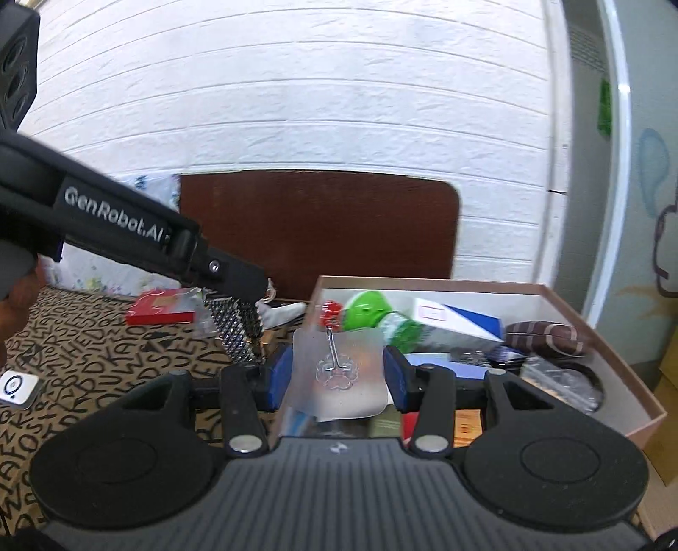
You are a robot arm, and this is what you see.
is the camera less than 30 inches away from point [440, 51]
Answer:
yes
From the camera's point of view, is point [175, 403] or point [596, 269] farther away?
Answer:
point [596, 269]
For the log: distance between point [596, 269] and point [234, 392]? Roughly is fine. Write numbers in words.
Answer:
thirty inches
